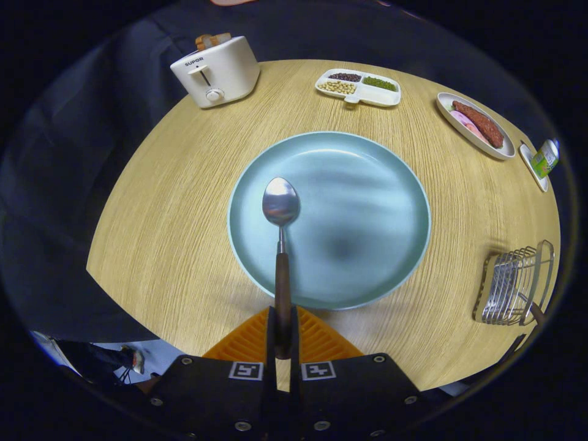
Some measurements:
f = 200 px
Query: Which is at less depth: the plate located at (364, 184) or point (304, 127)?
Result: plate located at (364, 184)
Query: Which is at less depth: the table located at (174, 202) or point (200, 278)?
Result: point (200, 278)
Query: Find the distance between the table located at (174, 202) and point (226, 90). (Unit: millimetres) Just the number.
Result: 274
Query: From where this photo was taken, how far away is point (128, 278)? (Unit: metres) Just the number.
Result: 0.231
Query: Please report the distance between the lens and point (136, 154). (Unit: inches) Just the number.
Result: 13.7
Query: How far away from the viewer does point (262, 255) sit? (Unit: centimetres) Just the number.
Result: 20.5
